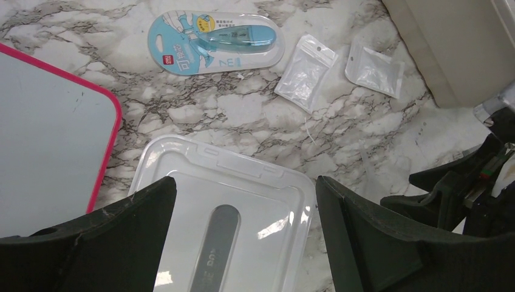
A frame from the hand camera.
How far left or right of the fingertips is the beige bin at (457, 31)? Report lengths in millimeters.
Right by 256 mm.
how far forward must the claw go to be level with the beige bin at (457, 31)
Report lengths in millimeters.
Approximately 238 mm.
